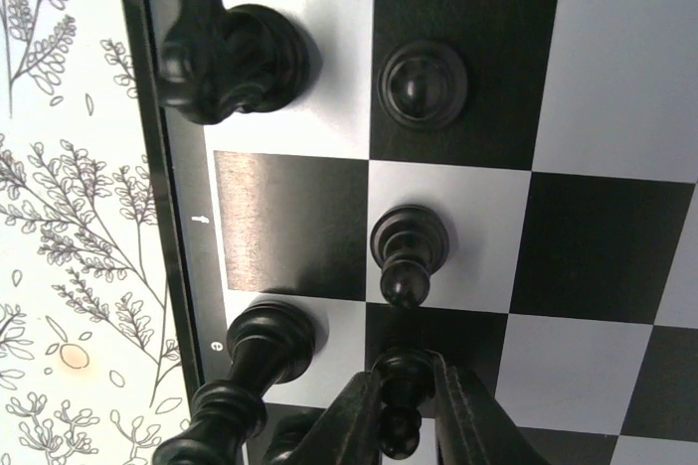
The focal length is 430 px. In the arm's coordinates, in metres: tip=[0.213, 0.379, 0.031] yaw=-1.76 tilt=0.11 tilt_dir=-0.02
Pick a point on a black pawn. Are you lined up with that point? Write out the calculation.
Black pawn: at (405, 371)
Spot straight below the gripper: (417, 393)
Gap right in the image ≈ -0.003 m
Gap up in the image ≈ 0.006 m
Image right, in the arm's axes = (cos(yaw), sin(yaw)) = (cos(-1.76), sin(-1.76)) = (-0.188, -0.982)
Image up, in the arm's axes = (-sin(yaw), cos(yaw)) = (0.982, -0.188)
Move = gap right · image right + gap up · image up = -0.003 · (-0.188, -0.982) + 0.006 · (0.982, -0.188) = (0.006, 0.002) m
New position = tip + move = (0.213, 0.379) + (0.006, 0.002) = (0.219, 0.381) m
Length of the move = √(0.006² + 0.002²) = 0.006 m
Lined up (within 0.02 m)? 0.006 < 0.02, so yes
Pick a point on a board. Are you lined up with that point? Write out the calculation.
Board: at (602, 249)
Spot straight below the gripper: (417, 393)
Gap right in the image ≈ 0.038 m
Gap up in the image ≈ 0.033 m
Image right, in the arm's axes = (cos(yaw), sin(yaw)) = (cos(-1.76), sin(-1.76)) = (-0.188, -0.982)
Image up, in the arm's axes = (-sin(yaw), cos(yaw)) = (0.982, -0.188)
Move = gap right · image right + gap up · image up = 0.038 · (-0.188, -0.982) + 0.033 · (0.982, -0.188) = (0.025, -0.044) m
New position = tip + move = (0.213, 0.379) + (0.025, -0.044) = (0.238, 0.335) m
Length of the move = √(0.025² + (-0.044)²) = 0.051 m
Lined up (within 0.02 m)? 0.051 ≥ 0.02, so no
